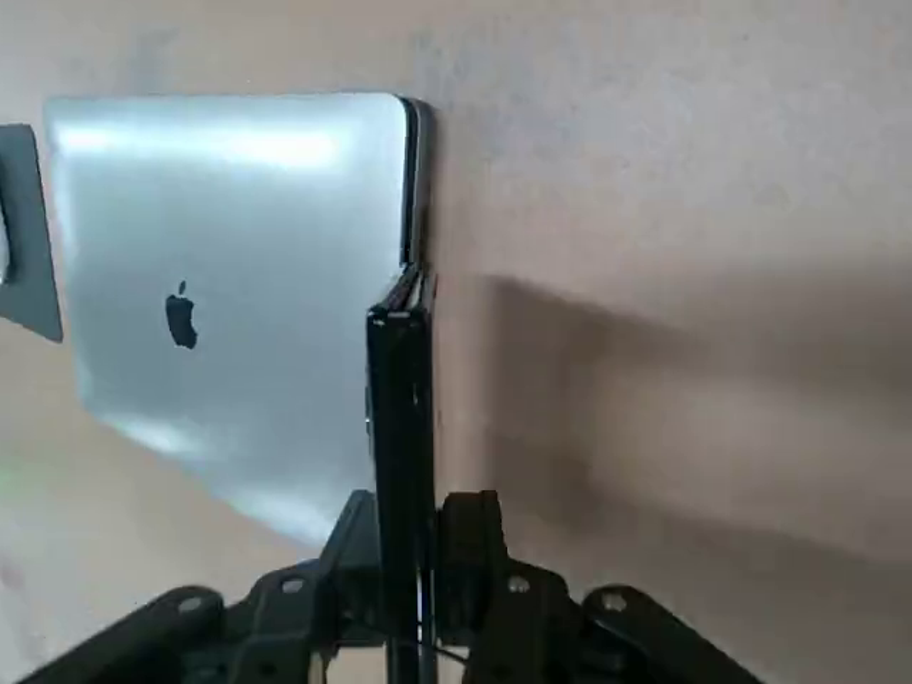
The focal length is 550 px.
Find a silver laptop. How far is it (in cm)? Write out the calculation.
Position in the image: (235, 228)
Endpoints: (236, 97), (243, 510)
Apparent span = √((243 - 236)² + (510 - 97)²) = 413 px
Physical span ≈ 20.6 cm
Depth = focal length × physical span / apparent span = 550 × 20.6 / 413 = 27.4 cm
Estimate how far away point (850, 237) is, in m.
0.13
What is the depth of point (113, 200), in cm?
31.4
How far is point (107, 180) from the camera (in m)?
0.31
